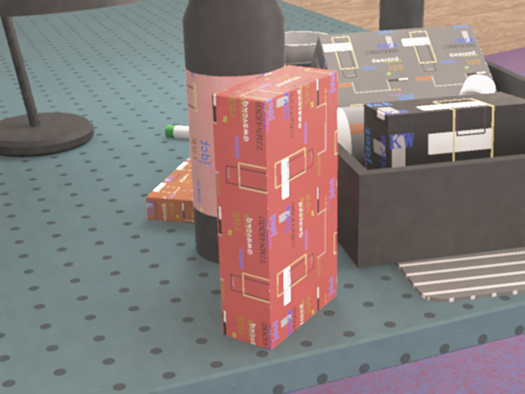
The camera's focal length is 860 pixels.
### Between the box at (x=276, y=201) and the point at (x=44, y=98), which is at greater depth? Use a full sentence.
In terms of distance to the camera, between the box at (x=276, y=201) and the point at (x=44, y=98) the larger belongs to the point at (x=44, y=98).

### Which lies at a shorter distance from the camera: the point at (x=485, y=53) or the point at (x=62, y=116)? Use a full sentence.
Comparing the point at (x=485, y=53) with the point at (x=62, y=116), the nearer to the camera is the point at (x=62, y=116).

### How far does the camera sit from the point at (x=166, y=190) in m? No need to be exact. Use a full sentence.
Measured from the camera, the point at (x=166, y=190) is 0.76 m away.

### Depth to the point at (x=215, y=317), please. Answer in m. No need to be exact. Use a full sentence.
Looking through the camera, the point at (x=215, y=317) is about 0.59 m away.

### what is distance between the box at (x=276, y=201) and the point at (x=485, y=53)
Answer in m. No need to be exact. Use a full sentence.
The straight-line distance between the box at (x=276, y=201) and the point at (x=485, y=53) is 5.27 m.

